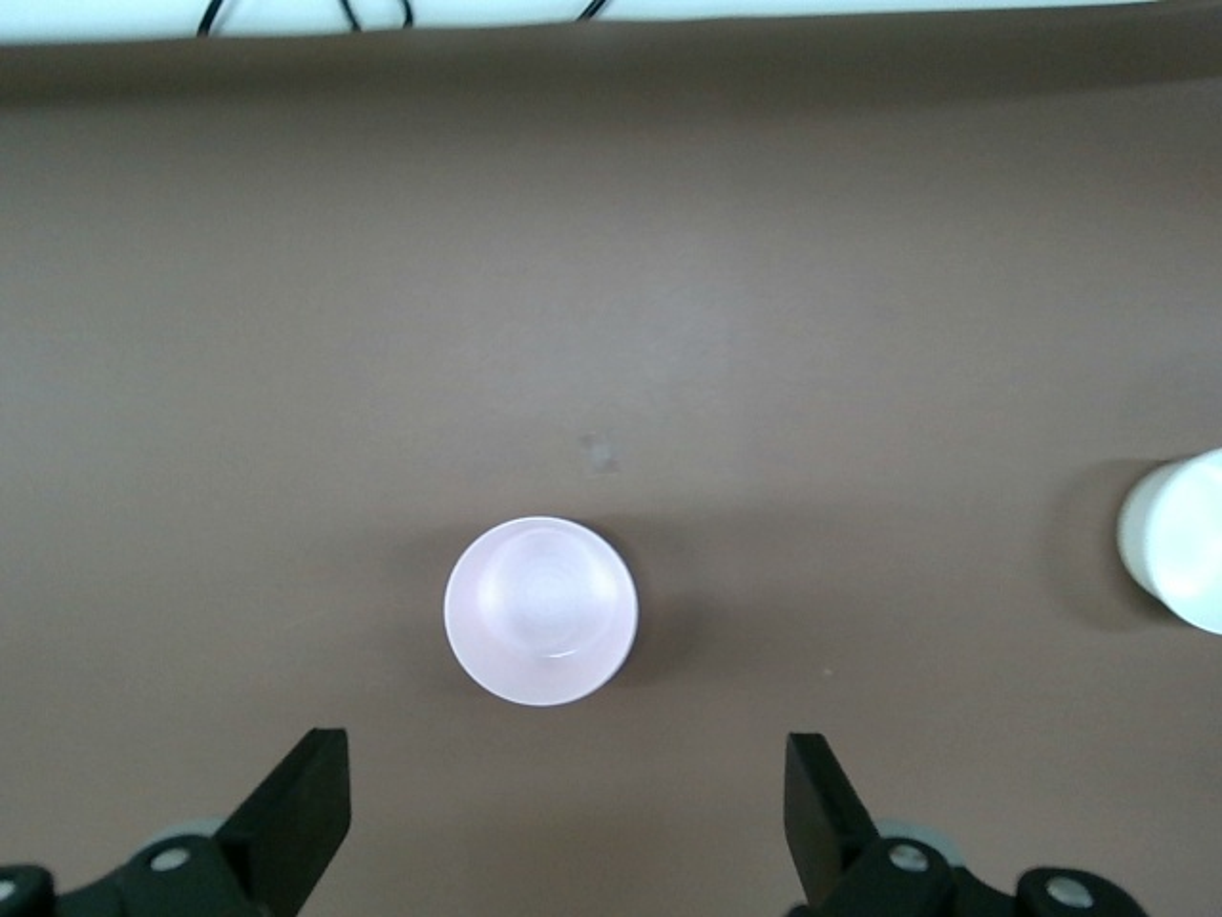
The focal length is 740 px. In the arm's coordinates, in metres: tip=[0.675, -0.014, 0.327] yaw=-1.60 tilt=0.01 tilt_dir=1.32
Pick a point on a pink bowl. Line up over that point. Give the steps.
Pink bowl: pixel (541, 610)
Spot straight below the gripper: (606, 516)
Error right in the picture ~ -0.045 m
Error up in the picture ~ -0.063 m
Picture right, in the arm's axes = (cos(yaw), sin(yaw)) = (cos(-1.60), sin(-1.60)) = (-0.029, -1.000)
Picture up, in the arm's axes = (-sin(yaw), cos(yaw)) = (1.000, -0.029)
Move = error right * picture right + error up * picture up = -0.045 * (-0.029, -1.000) + (-0.063) * (1.000, -0.029) = (-0.062, 0.047) m
New position = tip + move = (0.675, -0.014) + (-0.062, 0.047) = (0.613, 0.033) m
Distance to move = sqrt((-0.062)**2 + 0.047**2) = 0.078 m
Already lined up (within 0.02 m)? 0.078 >= 0.02, so no
